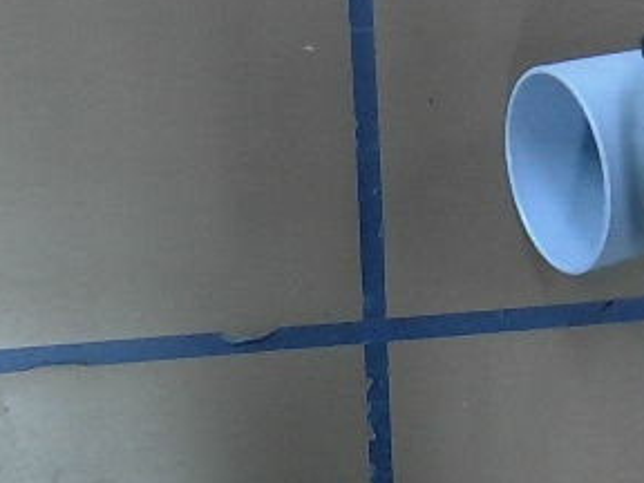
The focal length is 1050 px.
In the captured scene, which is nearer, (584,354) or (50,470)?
(50,470)

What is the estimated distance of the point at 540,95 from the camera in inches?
15.81

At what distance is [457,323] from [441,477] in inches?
2.63

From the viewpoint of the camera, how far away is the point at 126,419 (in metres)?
0.425

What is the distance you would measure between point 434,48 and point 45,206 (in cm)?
16.8

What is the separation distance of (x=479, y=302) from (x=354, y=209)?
0.066 m

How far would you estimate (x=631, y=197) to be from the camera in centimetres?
35.1

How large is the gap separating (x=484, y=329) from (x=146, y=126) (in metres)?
0.163

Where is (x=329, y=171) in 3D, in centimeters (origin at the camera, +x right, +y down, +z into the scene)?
(0.3, -2.8, 43.0)

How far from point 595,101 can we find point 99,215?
0.632ft

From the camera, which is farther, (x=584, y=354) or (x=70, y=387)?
(x=584, y=354)

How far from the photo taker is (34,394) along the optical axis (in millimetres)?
419

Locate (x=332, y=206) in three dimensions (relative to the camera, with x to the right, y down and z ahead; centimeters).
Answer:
(0.4, -1.4, 43.1)

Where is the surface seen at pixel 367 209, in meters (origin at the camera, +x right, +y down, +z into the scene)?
(0.018, -0.013, 0.433)

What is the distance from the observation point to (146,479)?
0.428 meters

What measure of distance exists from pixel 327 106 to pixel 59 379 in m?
0.155

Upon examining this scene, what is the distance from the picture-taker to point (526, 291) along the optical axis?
0.445 metres

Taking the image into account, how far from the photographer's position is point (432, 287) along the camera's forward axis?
439 millimetres

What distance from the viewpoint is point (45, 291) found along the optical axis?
41.7cm

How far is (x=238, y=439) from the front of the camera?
43.2cm
